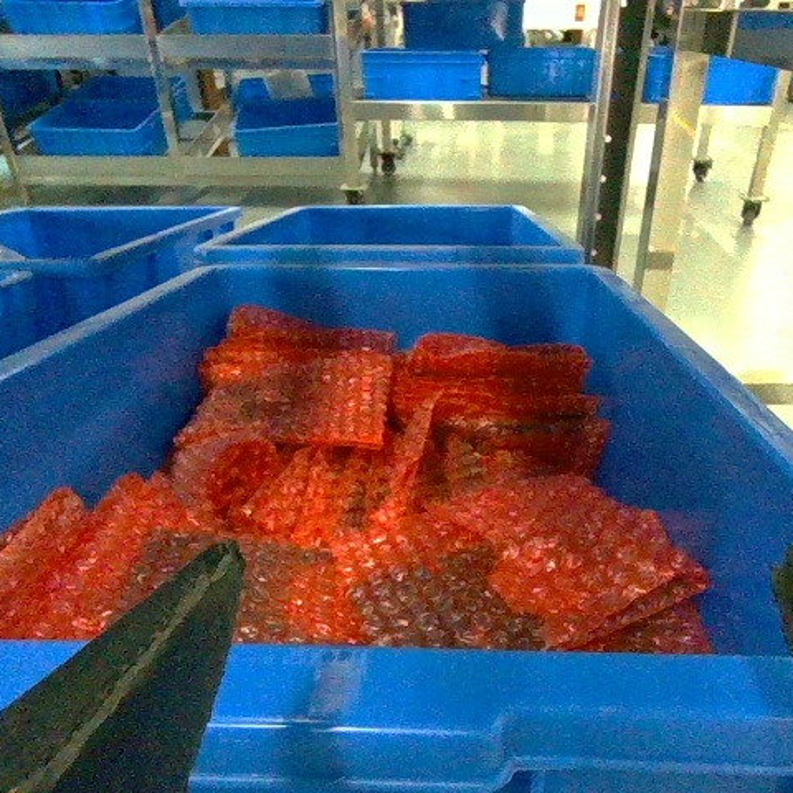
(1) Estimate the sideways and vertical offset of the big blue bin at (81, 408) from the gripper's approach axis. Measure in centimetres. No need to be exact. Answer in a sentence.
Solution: To center the big blue bin at (81, 408) on the tool axis, the gripper moves 21 cm left and 11 cm down.
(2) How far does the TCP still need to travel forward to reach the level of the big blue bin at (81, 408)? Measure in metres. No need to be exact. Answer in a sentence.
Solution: To be level with the big blue bin at (81, 408), the gripper must still advance 0.24 m.
